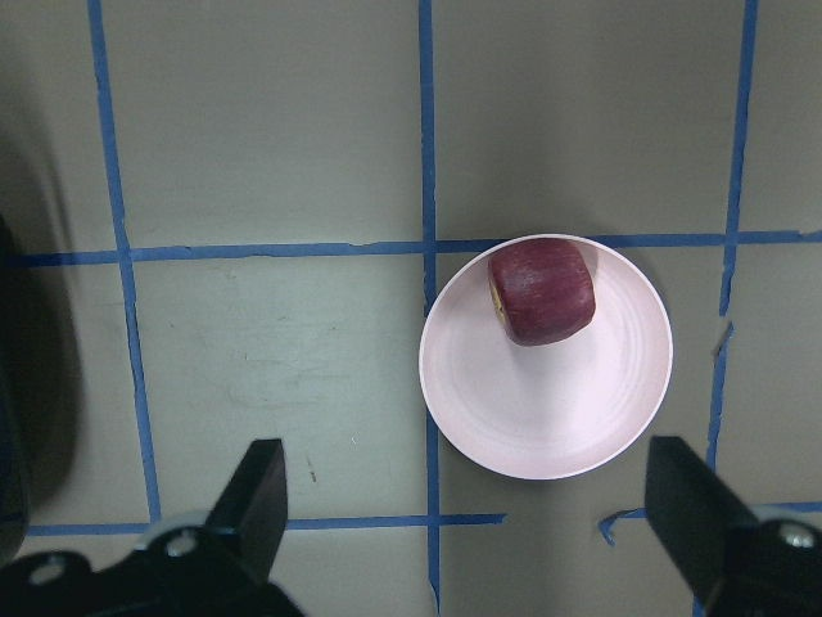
The apple measures 7 centimetres across.
In reality, the plate is 20 centimetres wide.
The plate is at a depth of 50 centimetres.
